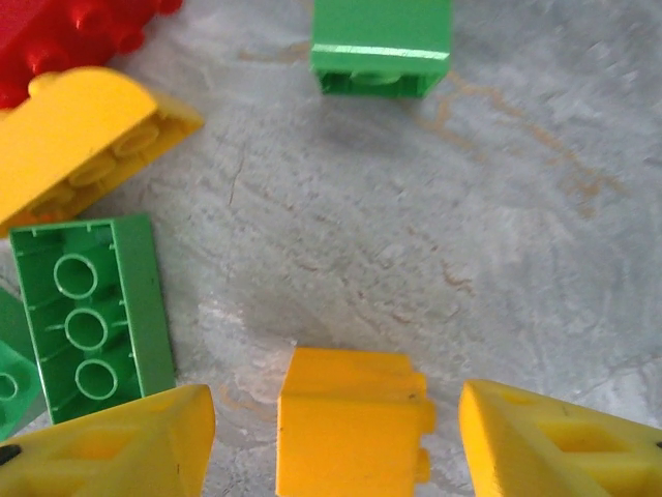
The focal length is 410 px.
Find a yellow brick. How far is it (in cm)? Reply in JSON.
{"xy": [351, 427], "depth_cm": 10.7}
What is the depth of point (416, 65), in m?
0.091
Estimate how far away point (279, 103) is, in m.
0.124
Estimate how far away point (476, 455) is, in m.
0.085
